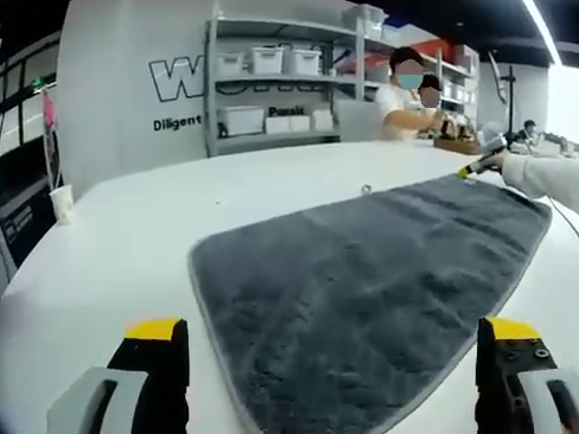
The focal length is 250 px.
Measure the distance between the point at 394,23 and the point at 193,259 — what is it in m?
4.438

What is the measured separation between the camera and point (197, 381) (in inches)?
6.02

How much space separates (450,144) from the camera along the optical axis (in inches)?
43.34

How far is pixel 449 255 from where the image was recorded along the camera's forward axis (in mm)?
263

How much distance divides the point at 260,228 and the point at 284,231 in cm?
3.9

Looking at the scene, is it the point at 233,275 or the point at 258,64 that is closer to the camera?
the point at 233,275

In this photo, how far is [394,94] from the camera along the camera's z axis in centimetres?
135.5

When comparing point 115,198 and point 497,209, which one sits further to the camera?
point 115,198

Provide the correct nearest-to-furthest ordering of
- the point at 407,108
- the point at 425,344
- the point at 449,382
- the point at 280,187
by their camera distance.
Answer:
the point at 449,382, the point at 425,344, the point at 280,187, the point at 407,108

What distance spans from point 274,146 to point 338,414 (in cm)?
278.3

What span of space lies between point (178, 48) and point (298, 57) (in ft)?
4.233

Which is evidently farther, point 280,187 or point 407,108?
point 407,108

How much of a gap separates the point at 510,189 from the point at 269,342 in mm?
717

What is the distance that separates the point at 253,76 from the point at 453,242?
210.0 centimetres

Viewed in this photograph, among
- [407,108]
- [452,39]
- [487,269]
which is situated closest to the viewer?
[487,269]

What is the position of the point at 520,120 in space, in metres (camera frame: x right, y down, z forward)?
(5.309, -2.317, 3.689)

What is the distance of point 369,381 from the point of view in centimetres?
14.1

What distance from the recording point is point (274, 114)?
274.3cm

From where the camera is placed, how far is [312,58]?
79.88 inches

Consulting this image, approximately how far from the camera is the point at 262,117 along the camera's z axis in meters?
2.322

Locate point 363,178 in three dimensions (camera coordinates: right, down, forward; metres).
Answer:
(0.187, -0.098, 0.614)

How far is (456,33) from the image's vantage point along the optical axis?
9.888 ft

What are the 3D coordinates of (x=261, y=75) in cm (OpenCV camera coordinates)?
(-27.9, -120.5, 191.3)
